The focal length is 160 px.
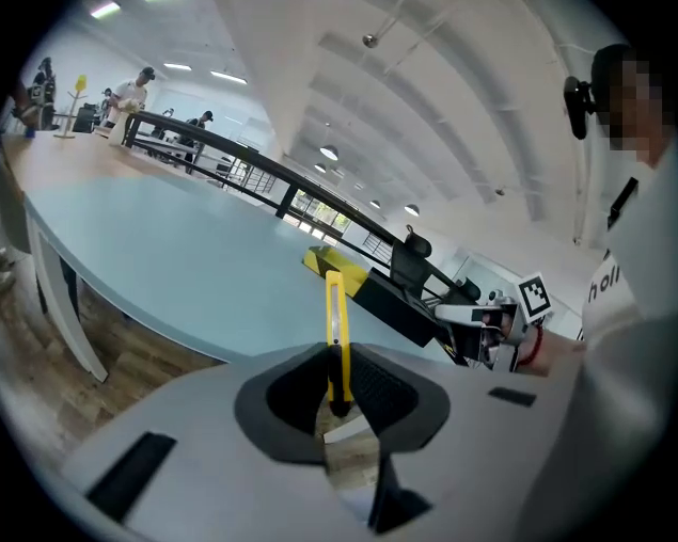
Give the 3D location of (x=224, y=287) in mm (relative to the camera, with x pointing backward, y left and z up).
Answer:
(-229, 184, -27)

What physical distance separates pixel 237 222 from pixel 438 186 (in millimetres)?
5721

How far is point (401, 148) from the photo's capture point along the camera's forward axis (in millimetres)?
3677

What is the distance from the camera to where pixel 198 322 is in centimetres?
15.4

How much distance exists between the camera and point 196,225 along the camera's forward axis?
0.314 meters

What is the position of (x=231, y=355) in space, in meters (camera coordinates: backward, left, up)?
(-0.150, 0.120, -0.096)

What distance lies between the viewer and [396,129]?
10.274 ft

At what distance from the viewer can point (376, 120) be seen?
122.39 inches

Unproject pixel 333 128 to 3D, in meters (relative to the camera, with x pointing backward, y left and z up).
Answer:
(-4.019, 0.166, 4.433)

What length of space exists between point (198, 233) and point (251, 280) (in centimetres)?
18.8

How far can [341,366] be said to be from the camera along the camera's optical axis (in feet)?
0.345

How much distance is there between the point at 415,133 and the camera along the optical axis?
295.1 cm

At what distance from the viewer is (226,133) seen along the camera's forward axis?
10.417 ft

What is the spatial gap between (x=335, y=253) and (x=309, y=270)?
0.190 m

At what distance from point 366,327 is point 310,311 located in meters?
0.149

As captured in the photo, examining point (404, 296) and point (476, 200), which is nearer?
point (404, 296)

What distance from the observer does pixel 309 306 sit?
0.321 meters

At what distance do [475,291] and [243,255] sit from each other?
7.049 ft

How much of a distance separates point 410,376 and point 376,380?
0.022 m

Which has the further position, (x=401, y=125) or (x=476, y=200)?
(x=476, y=200)

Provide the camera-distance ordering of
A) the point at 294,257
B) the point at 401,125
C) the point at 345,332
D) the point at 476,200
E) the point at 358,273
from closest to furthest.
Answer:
1. the point at 345,332
2. the point at 294,257
3. the point at 358,273
4. the point at 401,125
5. the point at 476,200

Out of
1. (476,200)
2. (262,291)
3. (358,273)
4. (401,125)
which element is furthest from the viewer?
(476,200)

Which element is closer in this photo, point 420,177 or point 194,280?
point 194,280
